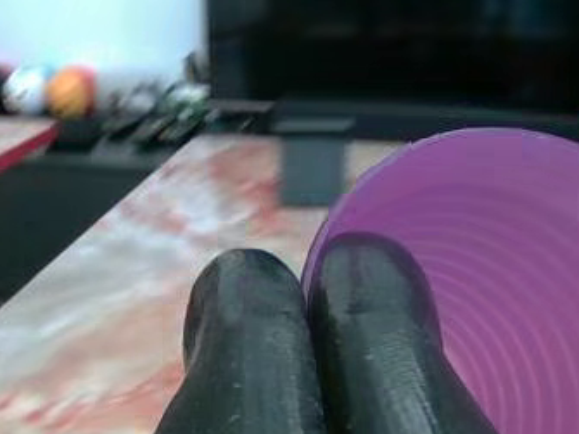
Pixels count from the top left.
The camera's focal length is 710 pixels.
The picture puts the spot at pixel 569,196 at a depth of 128 mm.
The depth of the spot at pixel 0,393 is 395 mm.
The range from the camera to the spot at pixel 130,246 is 594 mm.
The camera sees the spot at pixel 415,351 at a depth of 74 mm.
From the lens, the spot at pixel 118,253 is about 582 mm away.
The straight-line distance between the spot at pixel 569,196 and the spot at pixel 118,253 is 495 mm.
